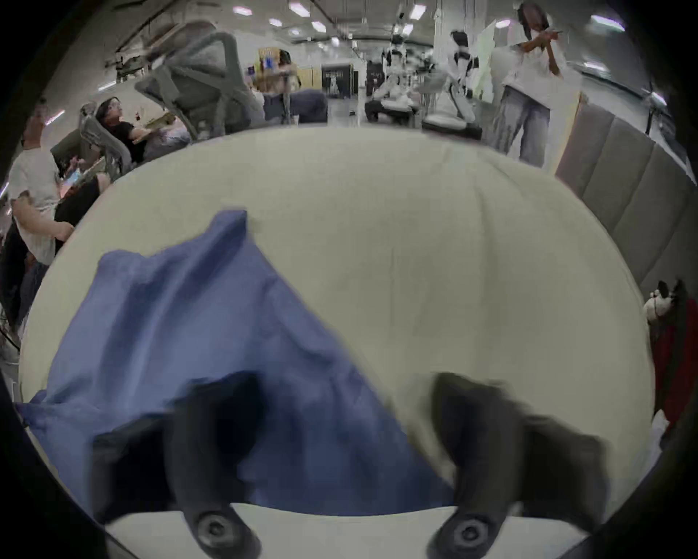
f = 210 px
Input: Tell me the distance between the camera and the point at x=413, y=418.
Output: The depth of the point at x=413, y=418 is 9 cm.
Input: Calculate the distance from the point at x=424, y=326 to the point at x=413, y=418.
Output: distance from the point at x=424, y=326 to the point at x=413, y=418 is roughly 6 cm
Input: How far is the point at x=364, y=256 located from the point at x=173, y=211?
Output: The actual distance between the point at x=364, y=256 and the point at x=173, y=211 is close to 28 cm.
